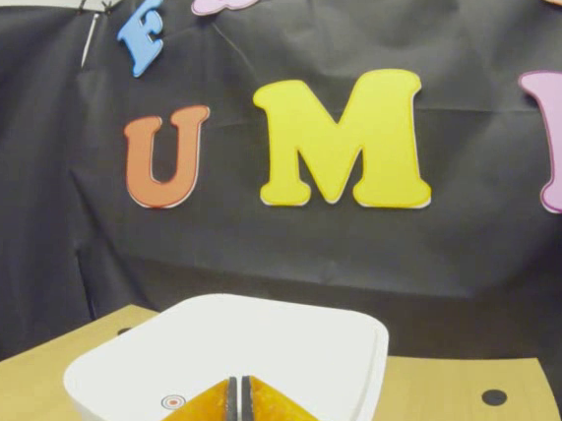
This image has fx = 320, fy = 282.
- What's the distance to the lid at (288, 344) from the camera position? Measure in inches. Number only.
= 7.9
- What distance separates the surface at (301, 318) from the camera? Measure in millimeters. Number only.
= 243
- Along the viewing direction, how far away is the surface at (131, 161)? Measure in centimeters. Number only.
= 84.6
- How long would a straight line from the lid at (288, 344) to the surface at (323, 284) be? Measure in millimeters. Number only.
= 435
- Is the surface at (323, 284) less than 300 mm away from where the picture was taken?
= no
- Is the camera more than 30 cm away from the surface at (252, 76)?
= yes
